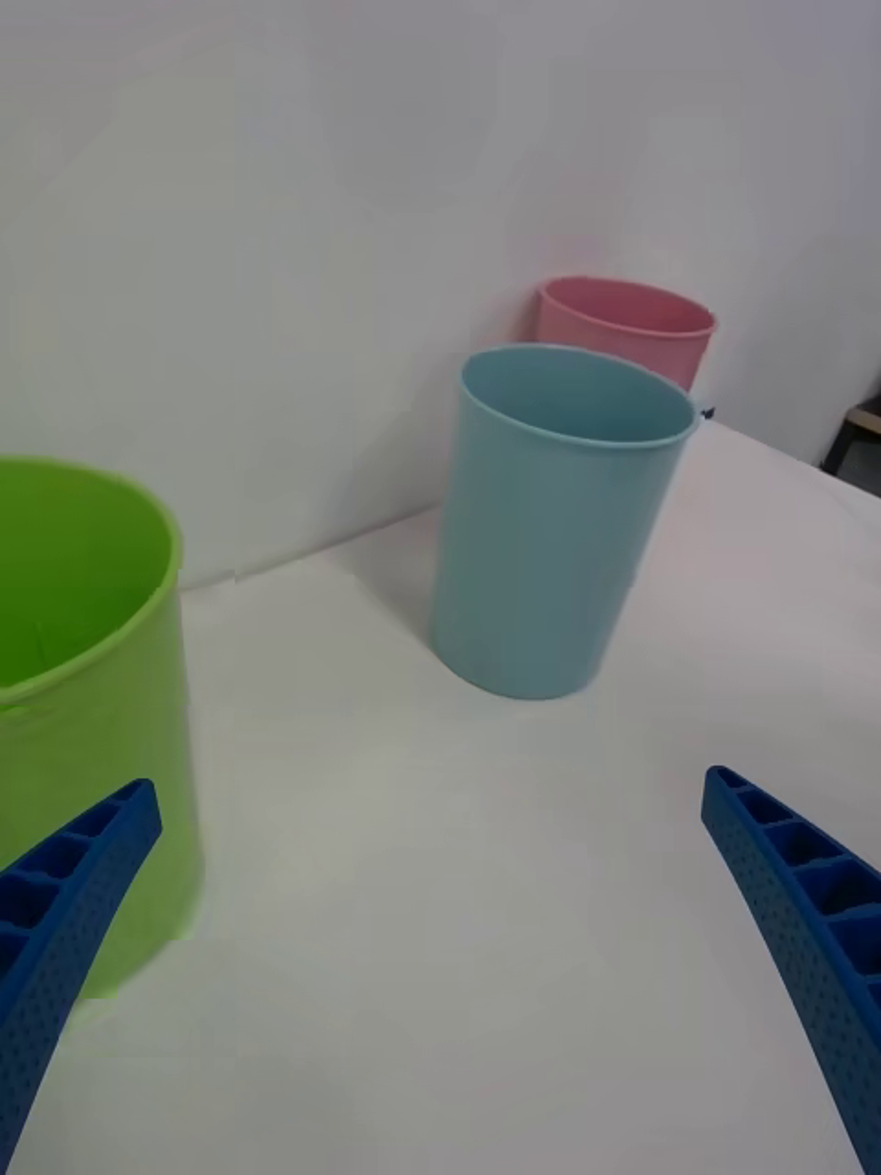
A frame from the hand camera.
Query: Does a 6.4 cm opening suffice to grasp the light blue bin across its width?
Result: no
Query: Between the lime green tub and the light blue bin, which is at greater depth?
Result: light blue bin
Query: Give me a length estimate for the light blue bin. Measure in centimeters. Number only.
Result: 26.8
